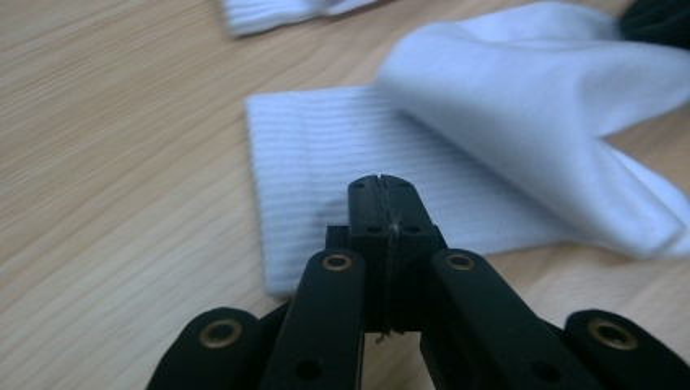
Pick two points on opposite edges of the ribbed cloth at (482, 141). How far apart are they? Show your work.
Physical span: about 13.3 cm
Edges: (252, 164), (623, 128)
Apparent span = sqrt((623 - 252)^2 + (164 - 128)^2) = 373 px
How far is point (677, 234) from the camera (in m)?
0.094
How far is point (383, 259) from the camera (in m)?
0.078
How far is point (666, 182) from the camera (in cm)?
11.6
